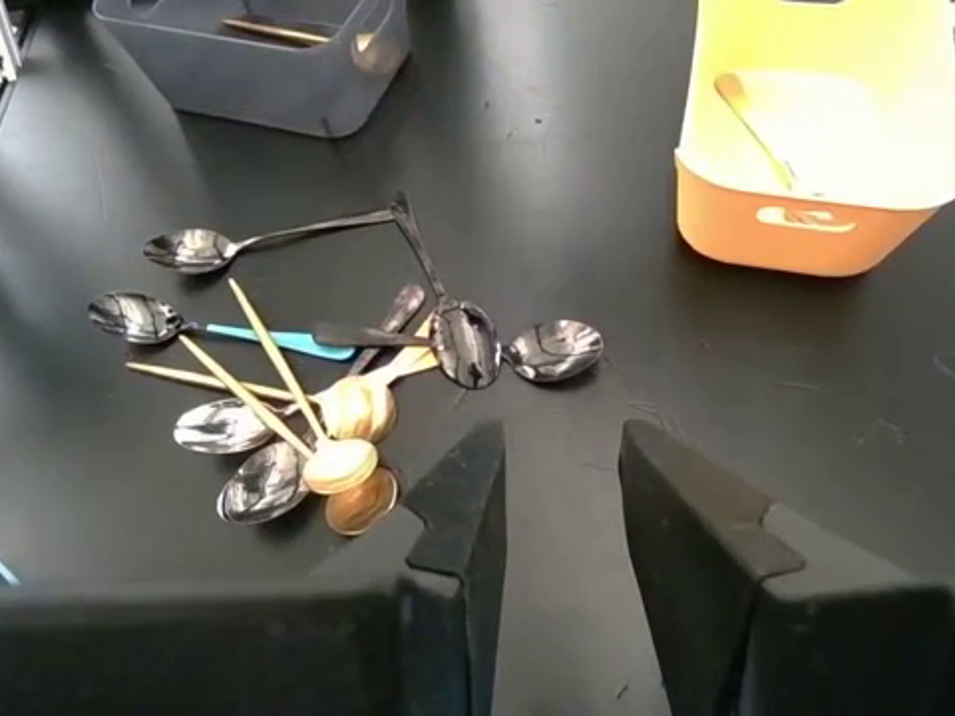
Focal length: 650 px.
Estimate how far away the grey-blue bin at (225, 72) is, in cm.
50.5
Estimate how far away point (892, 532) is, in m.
0.33
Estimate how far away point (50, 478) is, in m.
0.39
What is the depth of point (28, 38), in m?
0.63
